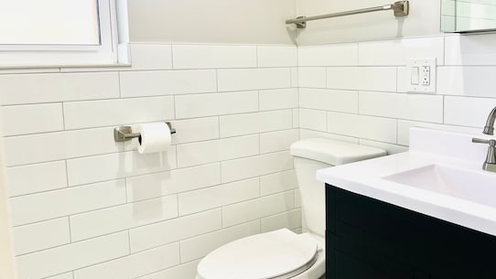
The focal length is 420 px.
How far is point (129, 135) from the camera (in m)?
1.54
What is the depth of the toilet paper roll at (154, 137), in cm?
153.4
